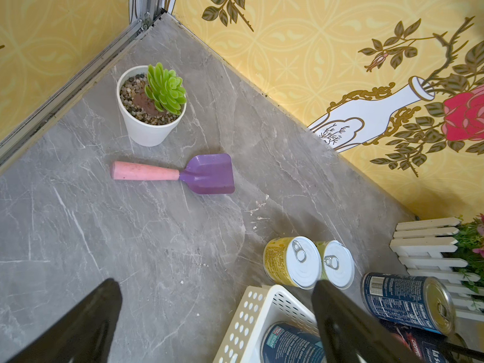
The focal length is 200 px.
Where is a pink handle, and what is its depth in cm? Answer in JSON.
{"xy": [124, 170], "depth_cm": 29.0}
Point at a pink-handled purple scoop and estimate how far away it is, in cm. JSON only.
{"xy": [206, 174], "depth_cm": 36.1}
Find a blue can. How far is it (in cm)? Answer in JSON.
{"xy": [404, 299], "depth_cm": 37.0}
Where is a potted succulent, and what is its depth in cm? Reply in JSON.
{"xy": [152, 100], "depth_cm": 27.7}
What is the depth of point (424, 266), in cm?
49.1
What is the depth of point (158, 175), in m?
0.320
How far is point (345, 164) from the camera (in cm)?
55.1
